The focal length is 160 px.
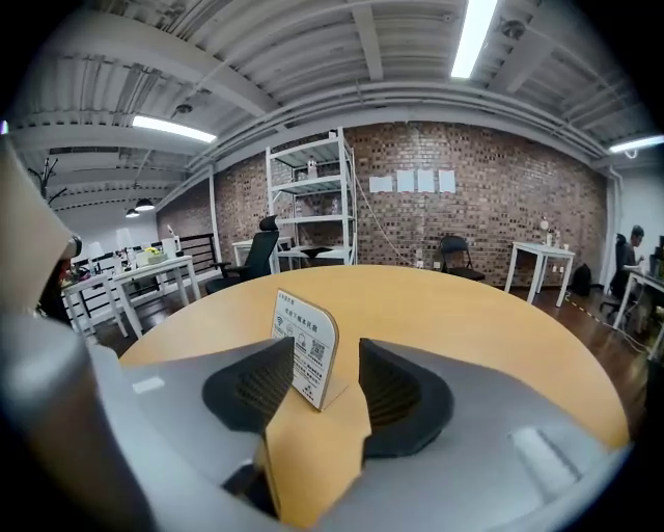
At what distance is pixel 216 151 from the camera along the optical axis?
210.2cm

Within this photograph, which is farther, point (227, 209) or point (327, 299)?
point (227, 209)

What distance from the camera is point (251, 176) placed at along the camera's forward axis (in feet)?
7.994

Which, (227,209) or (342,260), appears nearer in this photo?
(342,260)

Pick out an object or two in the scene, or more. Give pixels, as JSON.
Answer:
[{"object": "card stand", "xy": [306, 346]}]

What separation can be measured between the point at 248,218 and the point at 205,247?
1551mm

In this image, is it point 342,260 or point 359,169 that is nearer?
point 359,169

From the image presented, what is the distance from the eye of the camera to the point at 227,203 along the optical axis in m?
2.773

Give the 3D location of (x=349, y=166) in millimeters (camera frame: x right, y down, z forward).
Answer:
(246, -1283, 1900)

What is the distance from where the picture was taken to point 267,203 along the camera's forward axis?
245.7 cm

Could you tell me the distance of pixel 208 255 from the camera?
317.2 centimetres

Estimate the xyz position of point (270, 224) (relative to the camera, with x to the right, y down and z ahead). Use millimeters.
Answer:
(-642, -401, 1581)

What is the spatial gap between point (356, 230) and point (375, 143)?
1.186 meters

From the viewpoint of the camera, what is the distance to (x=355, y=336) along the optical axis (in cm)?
28.8

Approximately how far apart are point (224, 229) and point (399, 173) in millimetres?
3417

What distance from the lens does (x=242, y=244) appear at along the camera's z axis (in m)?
2.165

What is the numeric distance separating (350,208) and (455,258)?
1.561 metres

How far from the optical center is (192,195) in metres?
3.135
